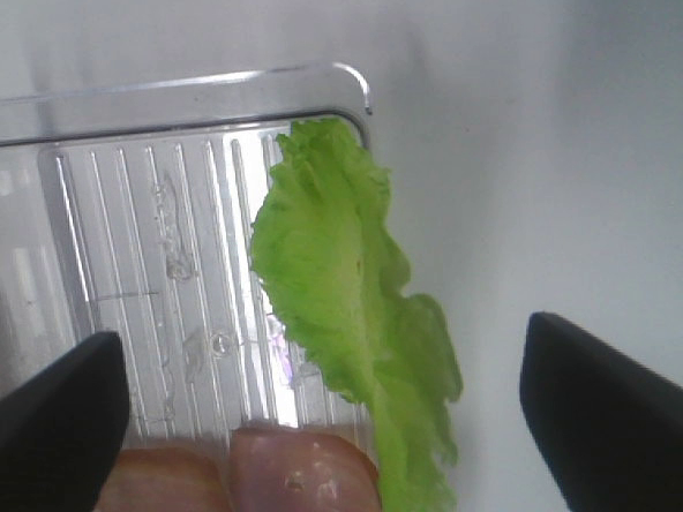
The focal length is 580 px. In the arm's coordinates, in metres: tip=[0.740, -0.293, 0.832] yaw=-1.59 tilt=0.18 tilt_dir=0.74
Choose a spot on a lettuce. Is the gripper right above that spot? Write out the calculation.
Lettuce: at (343, 306)
Where the gripper would land: (336, 258)
Error right in the image ~ 0.002 m
Error up in the image ~ -0.017 m
Image right, in the arm's axes = (cos(yaw), sin(yaw)) = (cos(-1.59), sin(-1.59)) = (-0.019, -1.000)
Image up, in the arm's axes = (-sin(yaw), cos(yaw)) = (1.000, -0.019)
Move = error right * image right + error up * image up = 0.002 * (-0.019, -1.000) + (-0.017) * (1.000, -0.019) = (-0.017, -0.002) m
Goal = tip + move = (0.740, -0.293) + (-0.017, -0.002) = (0.723, -0.295) m
Distance to move = sqrt((-0.017)**2 + (-0.002)**2) = 0.017 m
Lined up (within 0.02 m)? 0.017 < 0.02, so yes
